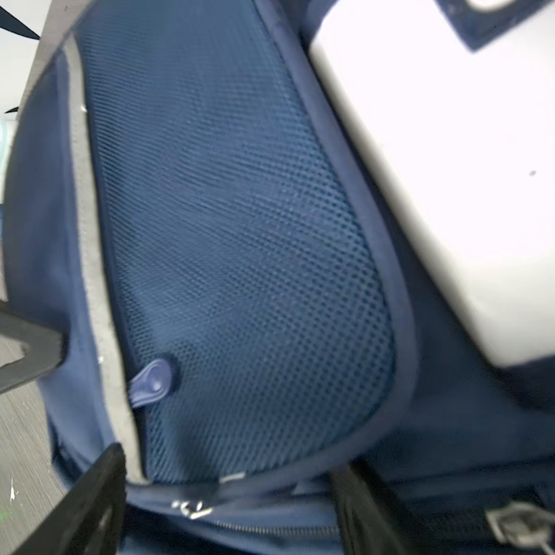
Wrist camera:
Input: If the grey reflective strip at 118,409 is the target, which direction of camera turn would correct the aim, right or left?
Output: left
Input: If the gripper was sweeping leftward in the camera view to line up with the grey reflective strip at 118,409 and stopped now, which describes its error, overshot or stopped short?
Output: stopped short
